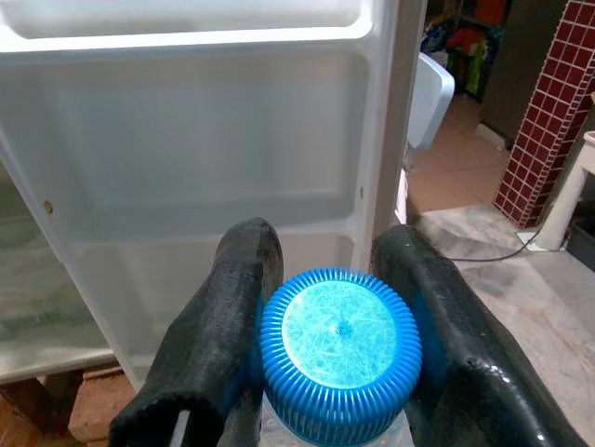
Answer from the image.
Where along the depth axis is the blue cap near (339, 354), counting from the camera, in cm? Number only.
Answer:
6.5
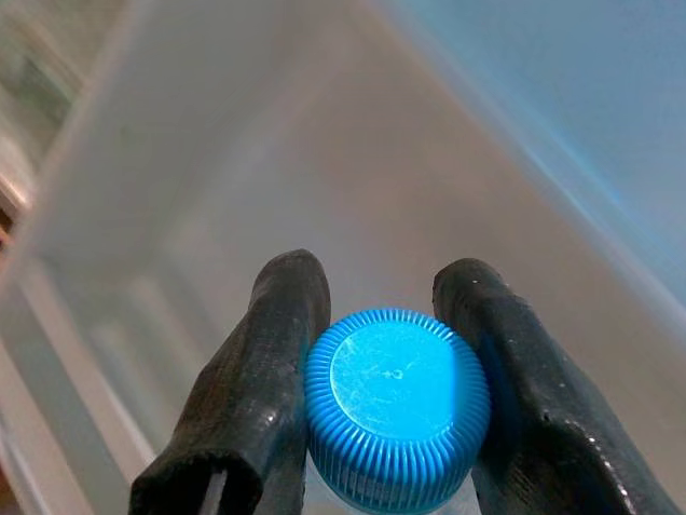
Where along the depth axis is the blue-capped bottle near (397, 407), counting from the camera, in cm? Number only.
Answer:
6.7
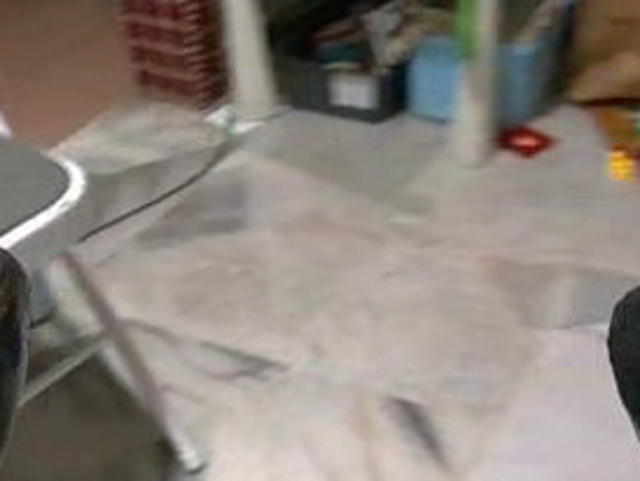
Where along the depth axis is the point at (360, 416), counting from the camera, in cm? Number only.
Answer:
115.3
